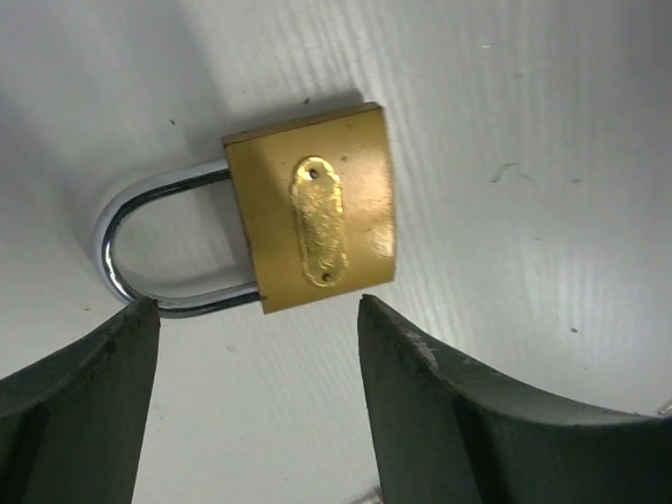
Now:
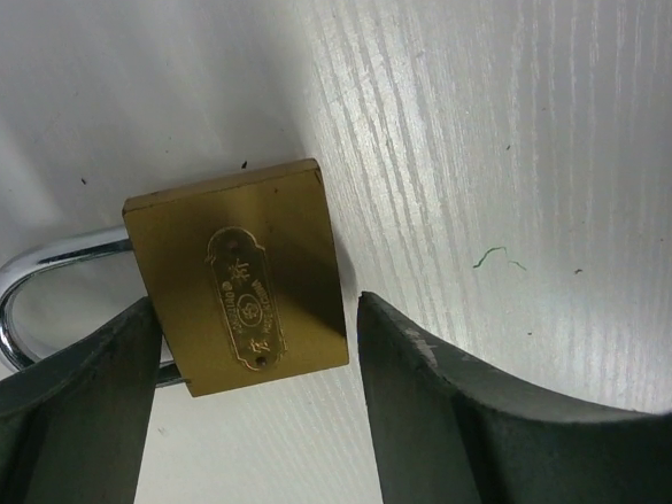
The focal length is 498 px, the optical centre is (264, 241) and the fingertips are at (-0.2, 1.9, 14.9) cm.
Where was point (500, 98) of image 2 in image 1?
[512, 32]
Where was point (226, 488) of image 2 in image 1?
[289, 398]
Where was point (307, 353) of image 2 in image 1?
[363, 271]
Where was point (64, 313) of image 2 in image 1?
[159, 241]
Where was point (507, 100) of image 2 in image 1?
[518, 34]
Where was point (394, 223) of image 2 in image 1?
[427, 147]
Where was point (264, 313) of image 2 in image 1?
[334, 233]
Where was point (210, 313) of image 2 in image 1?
[290, 233]
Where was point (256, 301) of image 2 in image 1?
[329, 221]
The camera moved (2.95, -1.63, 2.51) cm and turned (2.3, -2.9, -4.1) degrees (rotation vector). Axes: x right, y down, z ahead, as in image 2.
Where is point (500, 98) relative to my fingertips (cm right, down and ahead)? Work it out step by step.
Match in image 1: (512, 32)
Lens distortion: small
Corrected for the turn = (512, 32) rotated by (-2.3, 2.9, 4.1) degrees = (554, 69)
Parallax in x = 554 − 500 = 54 px
Pixels from centre = 554 − 264 = 290 px
Depth = (focal length × move right − pixels from centre × move ahead) / parallax = (498 × 2.95 − 290 × 2.51) / 54 = (1469.1 − 727.9) / 54 = 741.2 / 54 = 13.7 cm
Right of the camera = (x − centre x) × depth / focal length = (500 − 264) × 13.7 / 498 = 6.5 cm
Down from the camera = (y − centre y) × depth / focal length = (98 − 241) × 13.7 / 498 = -3.9 cm
Offset = (right, down, depth) − fingertips = (6.5, -3.9, 13.7) − (-0.2, 1.9, 14.9) = (6.7, -5.8, -1.2) cm
Between the fingers? no
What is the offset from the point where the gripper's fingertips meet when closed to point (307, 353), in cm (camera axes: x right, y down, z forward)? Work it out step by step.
Match in image 1: (363, 271)
Lens distortion: small
Corrected for the turn = (363, 271) rotated by (-2.3, 2.9, 4.1) degrees = (387, 300)
Parallax in x = 387 − 307 = 80 px
Pixels from centre = 387 − 264 = 123 px
Depth = (focal length × move right − pixels from centre × move ahead) / parallax = (498 × 2.95 − 123 × 2.51) / 80 = (1469.1 − 308.73) / 80 = 1160.37 / 80 = 14.5 cm
Right of the camera = (x − centre x) × depth / focal length = (307 − 264) × 14.5 / 498 = 1.3 cm
Down from the camera = (y − centre y) × depth / focal length = (353 − 241) × 14.5 / 498 = 3.3 cm
Offset = (right, down, depth) − fingertips = (1.3, 3.3, 14.5) − (-0.2, 1.9, 14.9) = (1.5, 1.4, -0.4) cm
Between the fingers? yes
